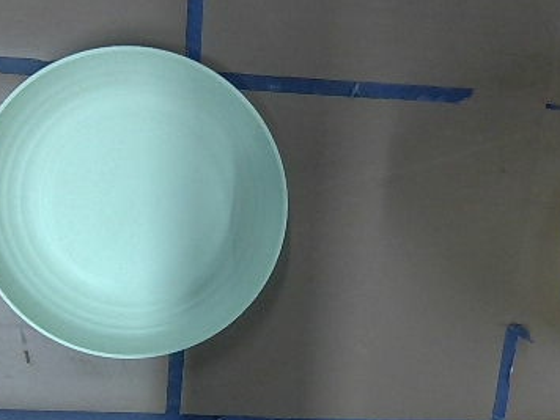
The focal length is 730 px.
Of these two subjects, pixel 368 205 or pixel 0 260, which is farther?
pixel 368 205

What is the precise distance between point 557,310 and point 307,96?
0.795 ft

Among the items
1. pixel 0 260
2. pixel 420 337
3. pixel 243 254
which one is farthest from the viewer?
pixel 420 337

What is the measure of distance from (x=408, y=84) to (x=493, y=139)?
71 mm

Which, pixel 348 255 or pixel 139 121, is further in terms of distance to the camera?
pixel 348 255

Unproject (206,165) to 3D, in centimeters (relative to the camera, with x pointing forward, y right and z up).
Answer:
(48.1, -4.8, 2.9)

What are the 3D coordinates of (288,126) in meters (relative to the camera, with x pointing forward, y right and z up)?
(0.488, 0.005, 0.055)

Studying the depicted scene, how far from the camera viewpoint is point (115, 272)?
1.585ft

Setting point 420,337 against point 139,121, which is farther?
point 420,337

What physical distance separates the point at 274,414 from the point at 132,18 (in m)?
0.292

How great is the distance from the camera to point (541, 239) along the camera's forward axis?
53.3cm

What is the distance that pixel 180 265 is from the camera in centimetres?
49.0

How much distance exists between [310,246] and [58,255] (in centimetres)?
17.1

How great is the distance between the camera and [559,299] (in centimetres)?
54.4

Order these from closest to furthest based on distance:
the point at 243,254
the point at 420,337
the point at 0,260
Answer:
the point at 0,260
the point at 243,254
the point at 420,337

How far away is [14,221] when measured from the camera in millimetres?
460

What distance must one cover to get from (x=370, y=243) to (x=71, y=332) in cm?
21.3

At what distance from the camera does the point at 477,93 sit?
505 millimetres

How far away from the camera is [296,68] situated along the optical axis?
483mm

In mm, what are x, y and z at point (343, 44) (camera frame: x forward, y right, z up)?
(485, 41, 107)

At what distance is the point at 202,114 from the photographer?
0.472 meters

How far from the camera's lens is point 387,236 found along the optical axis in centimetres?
51.3

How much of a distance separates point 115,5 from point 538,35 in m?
0.277
